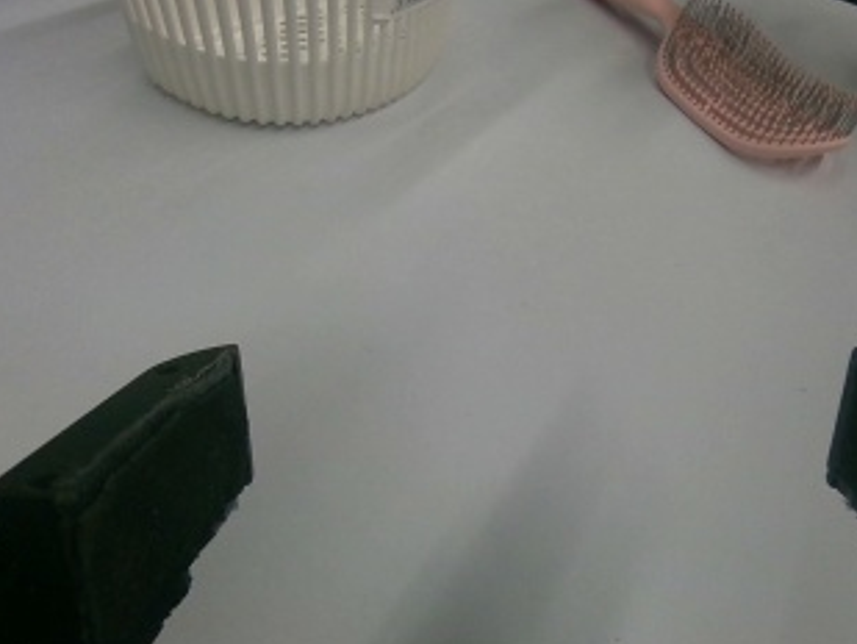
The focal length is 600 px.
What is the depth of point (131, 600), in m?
0.062
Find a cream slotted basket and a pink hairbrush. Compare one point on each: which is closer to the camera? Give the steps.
Cream slotted basket: at (267, 56), depth ~ 23.1 cm
Pink hairbrush: at (769, 112), depth ~ 32.5 cm
Depths: 23.1 < 32.5
Closer: cream slotted basket
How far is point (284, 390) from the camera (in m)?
0.183
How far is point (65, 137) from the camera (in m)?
0.238
